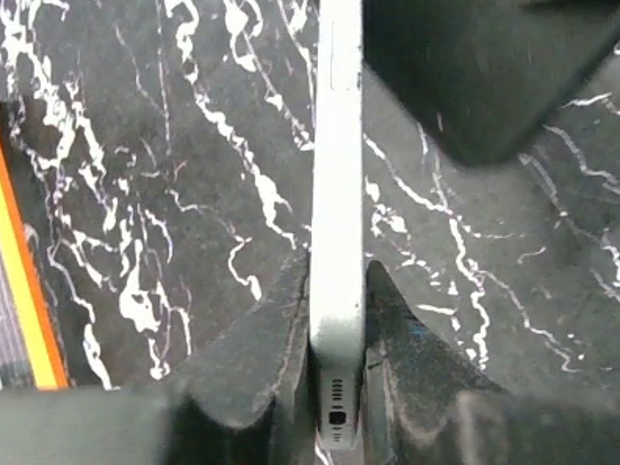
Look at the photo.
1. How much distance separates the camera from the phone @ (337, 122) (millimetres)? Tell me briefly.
Maybe 108 mm.
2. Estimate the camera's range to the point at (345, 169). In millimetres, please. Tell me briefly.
That's 106 mm.
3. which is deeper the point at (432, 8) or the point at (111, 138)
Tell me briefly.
The point at (111, 138).
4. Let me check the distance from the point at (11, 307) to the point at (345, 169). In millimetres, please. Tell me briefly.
approx 449 mm
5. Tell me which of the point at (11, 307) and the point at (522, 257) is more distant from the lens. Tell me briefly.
Looks like the point at (11, 307).
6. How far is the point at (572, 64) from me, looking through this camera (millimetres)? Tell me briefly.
176 mm or so.
